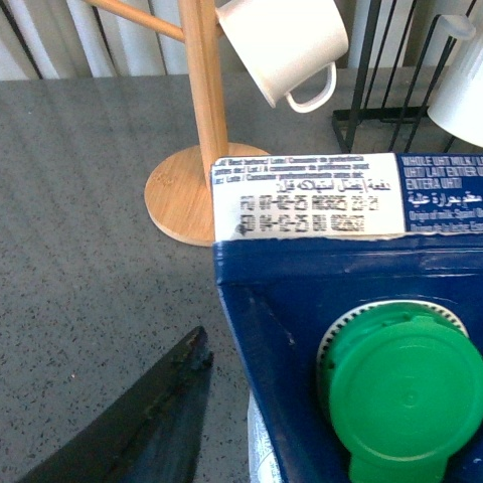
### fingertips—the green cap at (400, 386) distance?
Roughly 3.3cm.

